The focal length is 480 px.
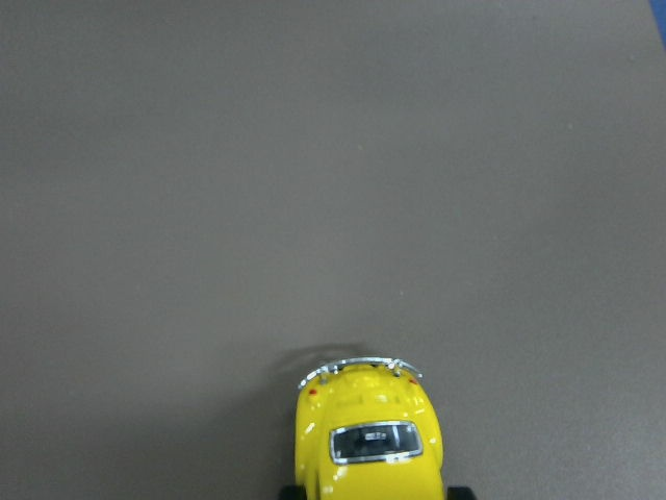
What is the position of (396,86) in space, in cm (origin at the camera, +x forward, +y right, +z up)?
(19.8, 2.6, 6.6)

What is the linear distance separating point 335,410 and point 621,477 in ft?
0.387

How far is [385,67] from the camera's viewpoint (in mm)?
199

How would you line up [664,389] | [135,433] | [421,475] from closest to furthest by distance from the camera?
[421,475], [135,433], [664,389]

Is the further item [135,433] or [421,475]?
[135,433]

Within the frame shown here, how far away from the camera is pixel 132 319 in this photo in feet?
0.555

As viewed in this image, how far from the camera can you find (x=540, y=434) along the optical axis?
17.4 cm

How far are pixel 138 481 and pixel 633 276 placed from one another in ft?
0.649

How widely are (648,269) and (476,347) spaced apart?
0.080m

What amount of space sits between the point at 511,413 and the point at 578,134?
11.7 centimetres

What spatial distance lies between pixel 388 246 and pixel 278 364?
0.196 ft

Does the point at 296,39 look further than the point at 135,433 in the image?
Yes

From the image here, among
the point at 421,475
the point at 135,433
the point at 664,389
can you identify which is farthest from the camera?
the point at 664,389

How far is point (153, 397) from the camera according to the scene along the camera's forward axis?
6.48 inches

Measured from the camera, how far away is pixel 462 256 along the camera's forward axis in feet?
0.609

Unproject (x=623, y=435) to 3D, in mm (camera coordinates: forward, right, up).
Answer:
(176, 107, -69)

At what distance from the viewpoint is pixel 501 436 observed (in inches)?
6.79

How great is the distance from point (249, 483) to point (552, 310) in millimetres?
127

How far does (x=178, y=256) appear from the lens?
0.175m

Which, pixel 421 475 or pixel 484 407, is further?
pixel 484 407

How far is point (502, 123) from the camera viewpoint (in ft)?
0.654

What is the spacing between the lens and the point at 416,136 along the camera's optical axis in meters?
0.194

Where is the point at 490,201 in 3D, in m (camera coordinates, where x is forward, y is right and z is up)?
(0.192, 0.063, 0.019)
